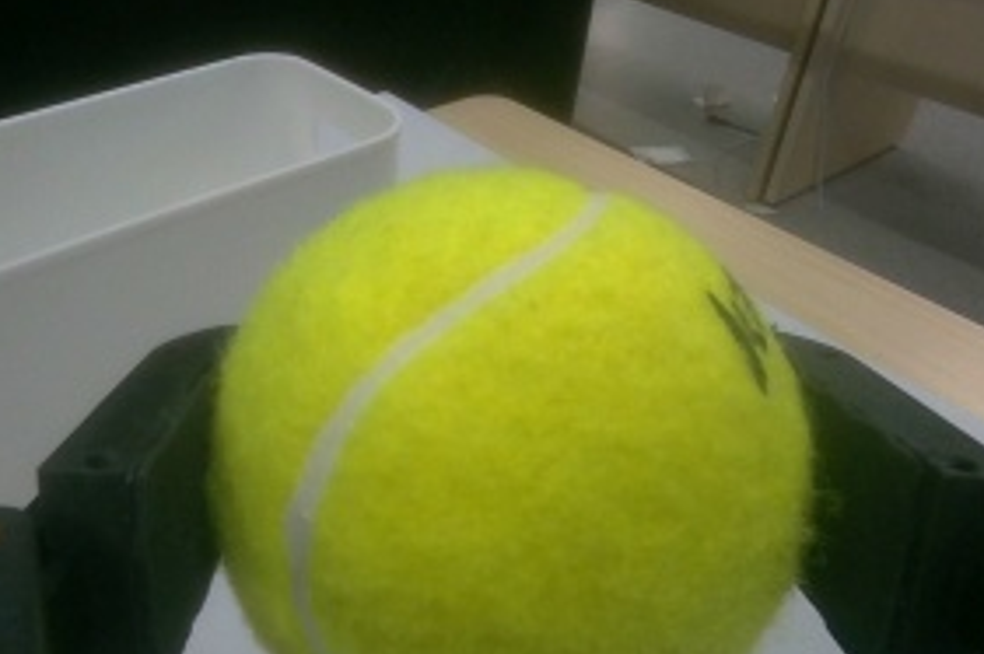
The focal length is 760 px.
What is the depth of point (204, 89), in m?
0.311
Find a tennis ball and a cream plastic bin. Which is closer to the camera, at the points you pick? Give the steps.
Tennis ball: pixel (509, 487), depth ≈ 6.7 cm
Cream plastic bin: pixel (12, 313), depth ≈ 20.7 cm
Comparison: 6.7 < 20.7
Answer: tennis ball
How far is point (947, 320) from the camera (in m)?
0.381
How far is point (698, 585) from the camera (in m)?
0.072
